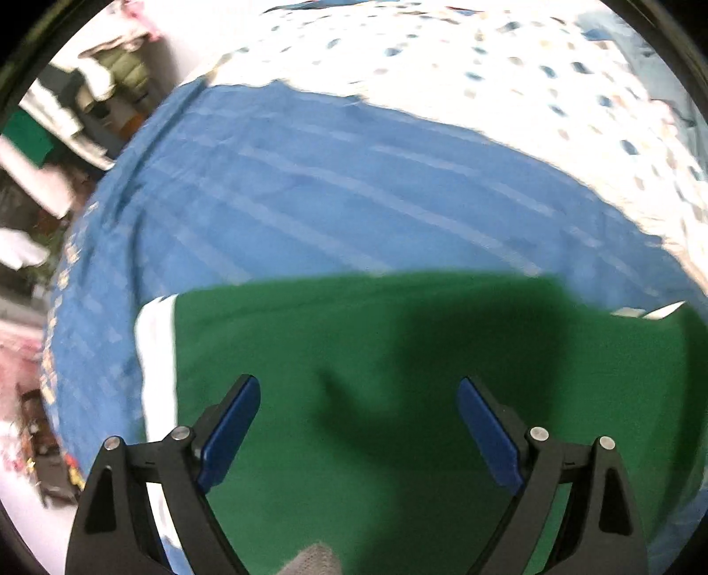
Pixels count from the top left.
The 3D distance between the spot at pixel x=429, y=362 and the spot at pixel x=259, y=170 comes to 24.8 centimetres.
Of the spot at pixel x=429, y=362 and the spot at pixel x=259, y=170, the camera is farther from the spot at pixel x=259, y=170.
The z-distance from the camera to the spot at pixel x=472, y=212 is 19.9 centimetres.
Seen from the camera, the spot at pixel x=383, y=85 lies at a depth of 26.3 centimetres.
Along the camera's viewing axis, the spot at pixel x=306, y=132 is 25.8 centimetres out.
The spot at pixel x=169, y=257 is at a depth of 24.3 centimetres.
